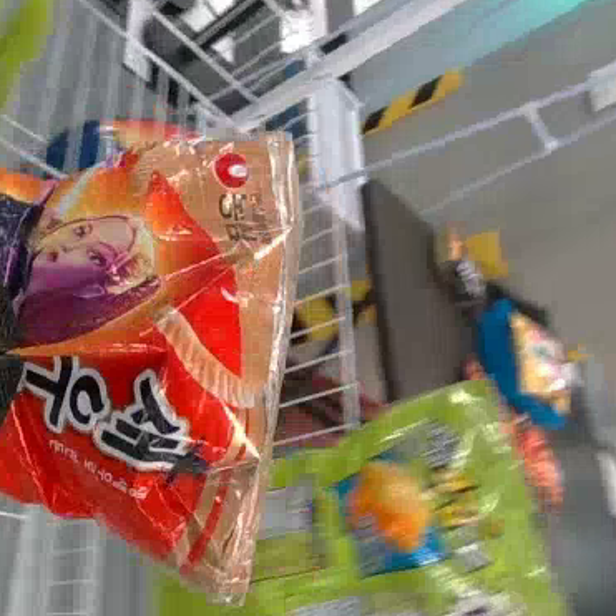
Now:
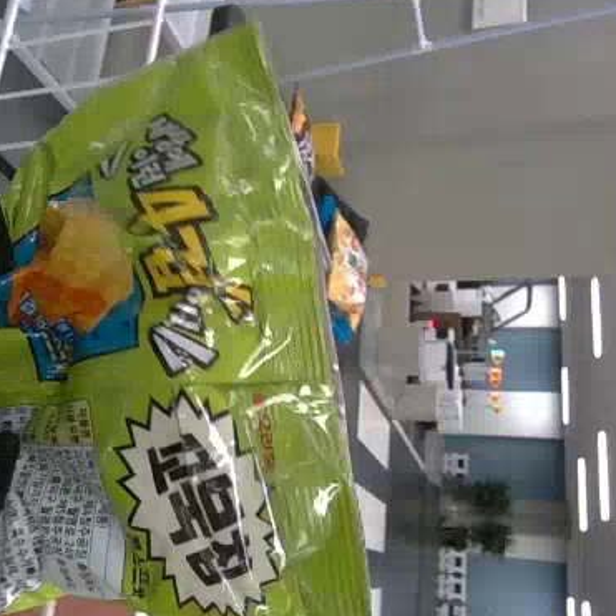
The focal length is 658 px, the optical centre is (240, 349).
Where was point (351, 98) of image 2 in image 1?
[497, 207]
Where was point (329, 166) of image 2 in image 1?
[496, 271]
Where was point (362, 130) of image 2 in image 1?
[516, 231]
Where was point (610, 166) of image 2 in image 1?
out of view
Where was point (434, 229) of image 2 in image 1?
out of view
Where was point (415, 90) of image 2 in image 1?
[556, 182]
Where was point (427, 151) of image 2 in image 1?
[586, 232]
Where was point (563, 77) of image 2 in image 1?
out of view
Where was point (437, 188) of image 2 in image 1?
[609, 259]
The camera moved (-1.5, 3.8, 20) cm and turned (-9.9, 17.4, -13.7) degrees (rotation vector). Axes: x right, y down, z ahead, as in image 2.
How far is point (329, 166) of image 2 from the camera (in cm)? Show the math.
In image 1: (496, 271)
Lens distortion: small
Without the rotation = (496, 271) rotated by (9.9, -17.4, 13.7) degrees = (313, 200)
Shift in y = 200 - 166 = 34 px
Pixels from centre = 200 - 349 = -149 px
Depth = (focal length · move down - pixels from centre · move ahead) / shift = (658 · 3.8 - (-149) · 20) / 34 = (2500.4 - (-2980)) / 34 = 5480.4 / 34 = 161.2 cm
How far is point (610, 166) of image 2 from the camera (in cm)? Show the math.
In image 1: out of view, so can't triangulate
Depth by eye ≈ 149.8 cm
